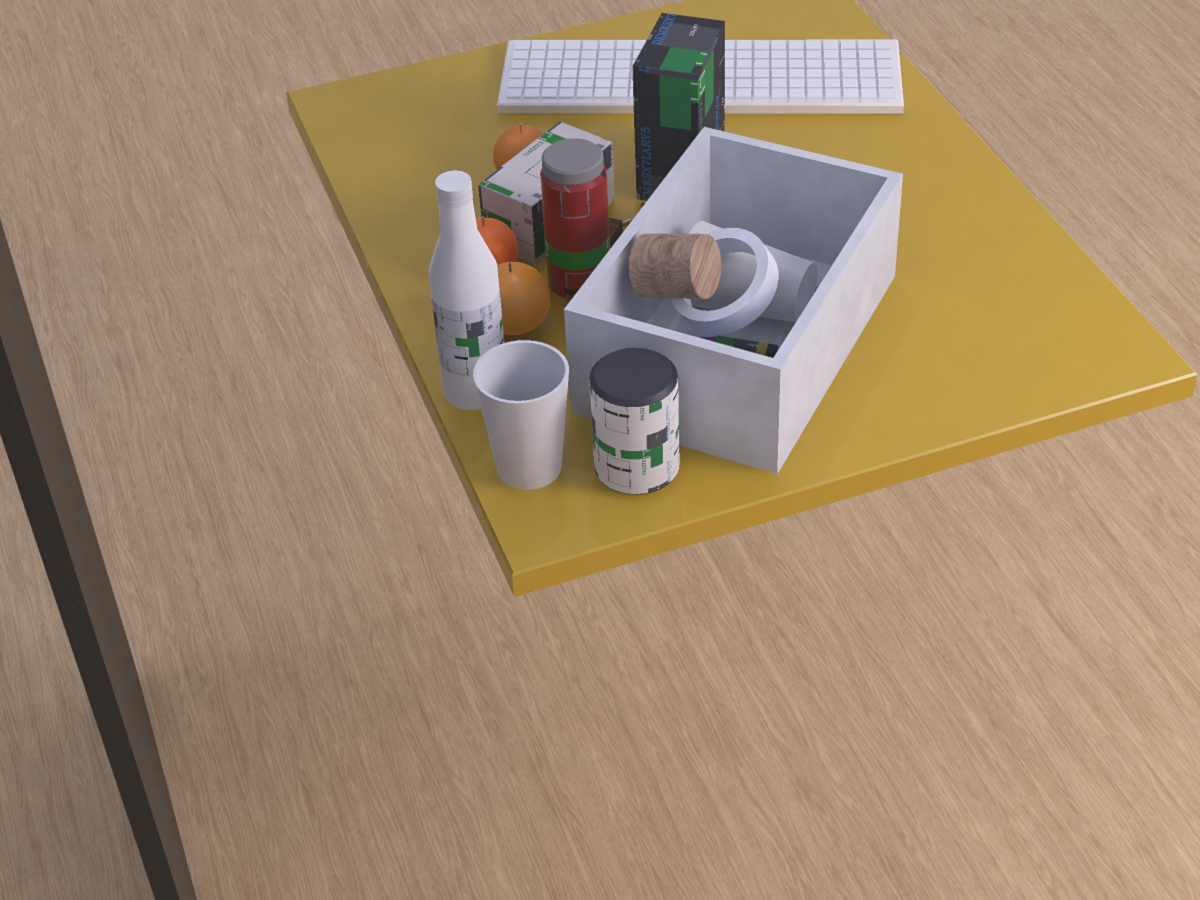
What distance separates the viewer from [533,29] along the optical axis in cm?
387.7

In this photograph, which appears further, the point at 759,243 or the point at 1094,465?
the point at 1094,465

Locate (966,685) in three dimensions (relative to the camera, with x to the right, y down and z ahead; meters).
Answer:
(0.485, 0.312, 2.637)

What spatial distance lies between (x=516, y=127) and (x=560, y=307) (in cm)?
23.5

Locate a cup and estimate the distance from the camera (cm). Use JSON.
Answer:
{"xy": [527, 423], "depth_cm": 166.1}

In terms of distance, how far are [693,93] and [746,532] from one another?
1.053 m

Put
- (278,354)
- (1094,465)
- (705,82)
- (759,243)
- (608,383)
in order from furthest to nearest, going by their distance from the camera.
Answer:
(278,354)
(1094,465)
(705,82)
(759,243)
(608,383)

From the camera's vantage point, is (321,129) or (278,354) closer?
(321,129)

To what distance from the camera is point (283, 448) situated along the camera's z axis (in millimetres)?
3027

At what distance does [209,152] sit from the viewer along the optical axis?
11.853 feet

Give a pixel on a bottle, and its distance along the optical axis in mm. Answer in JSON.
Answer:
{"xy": [462, 291], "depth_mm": 1710}

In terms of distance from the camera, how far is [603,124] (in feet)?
6.988

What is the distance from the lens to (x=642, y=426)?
165.6 cm

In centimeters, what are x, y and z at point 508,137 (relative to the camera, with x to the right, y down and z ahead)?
(-9.3, -31.7, 202.2)

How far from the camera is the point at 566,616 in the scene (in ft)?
9.035

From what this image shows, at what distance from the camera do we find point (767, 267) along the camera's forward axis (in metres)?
1.763

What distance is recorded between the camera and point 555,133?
199.4cm

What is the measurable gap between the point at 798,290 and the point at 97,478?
1.518 m

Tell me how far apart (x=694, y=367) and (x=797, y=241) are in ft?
0.982
